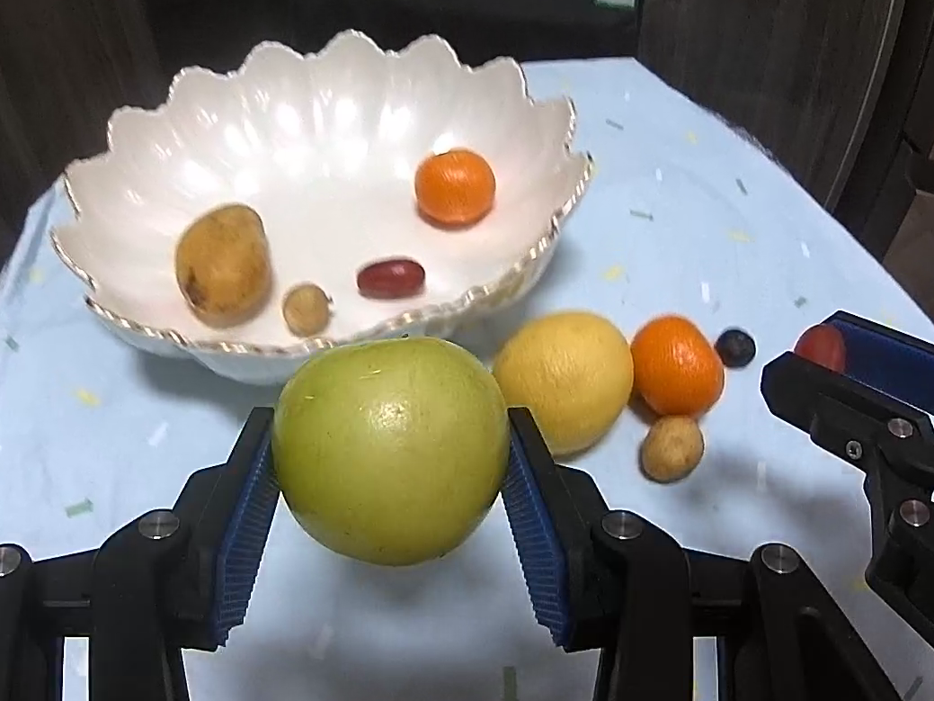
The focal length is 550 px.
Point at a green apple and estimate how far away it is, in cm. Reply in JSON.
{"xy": [393, 437], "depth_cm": 8.9}
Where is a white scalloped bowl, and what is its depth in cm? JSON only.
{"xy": [317, 140], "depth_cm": 37.1}
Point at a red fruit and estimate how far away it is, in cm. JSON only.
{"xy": [822, 344], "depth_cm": 12.0}
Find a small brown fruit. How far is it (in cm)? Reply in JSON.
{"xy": [672, 449], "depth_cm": 18.7}
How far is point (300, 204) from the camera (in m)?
0.34
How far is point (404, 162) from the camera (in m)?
0.36
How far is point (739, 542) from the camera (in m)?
0.17
